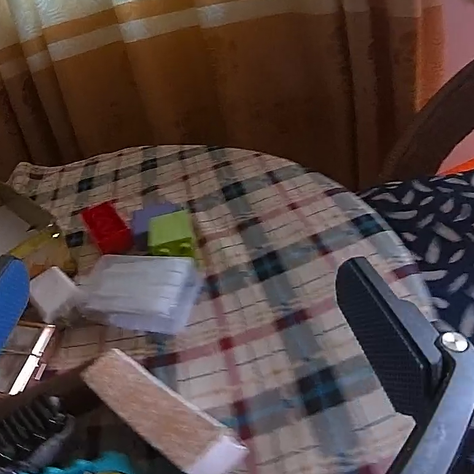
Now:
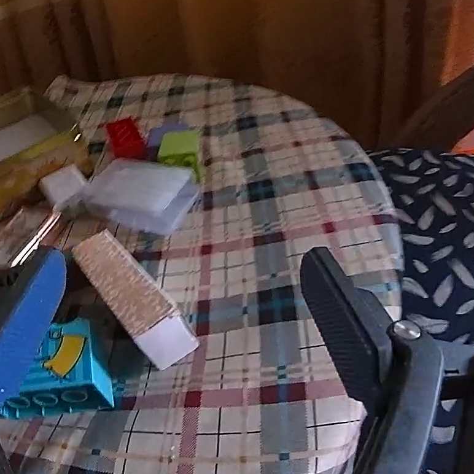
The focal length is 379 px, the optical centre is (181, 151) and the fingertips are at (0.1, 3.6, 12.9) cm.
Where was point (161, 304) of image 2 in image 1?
[205, 429]
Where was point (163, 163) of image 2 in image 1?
[156, 253]
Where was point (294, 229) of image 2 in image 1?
[316, 304]
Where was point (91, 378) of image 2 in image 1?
out of view
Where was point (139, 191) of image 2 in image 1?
[137, 290]
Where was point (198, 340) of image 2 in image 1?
[244, 445]
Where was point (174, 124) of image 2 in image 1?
[156, 203]
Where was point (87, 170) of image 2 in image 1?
[71, 269]
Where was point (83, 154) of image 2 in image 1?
[65, 252]
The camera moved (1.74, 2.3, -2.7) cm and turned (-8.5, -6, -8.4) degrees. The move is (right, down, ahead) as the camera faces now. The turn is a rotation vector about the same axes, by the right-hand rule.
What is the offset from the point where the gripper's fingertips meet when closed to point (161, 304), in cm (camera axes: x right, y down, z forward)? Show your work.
In image 1: (205, 429)
Lens distortion: too large to triangulate
Depth by eye ≈ 16.2 cm
Right of the camera ≈ -0.9 cm
Down from the camera ≈ 7.0 cm
Offset = (right, down, depth) - fingertips = (-0.9, 7.0, 16.2) - (0.1, 3.6, 12.9) = (-1.0, 3.4, 3.3) cm
Between the fingers? no
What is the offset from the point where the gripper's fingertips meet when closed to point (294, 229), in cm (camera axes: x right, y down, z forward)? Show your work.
In image 1: (316, 304)
Lens distortion: too large to triangulate
Depth by eye ≈ 23.4 cm
Right of the camera ≈ 7.3 cm
Down from the camera ≈ 5.1 cm
Offset = (right, down, depth) - fingertips = (7.3, 5.1, 23.4) - (0.1, 3.6, 12.9) = (7.2, 1.5, 10.5) cm
Between the fingers? no
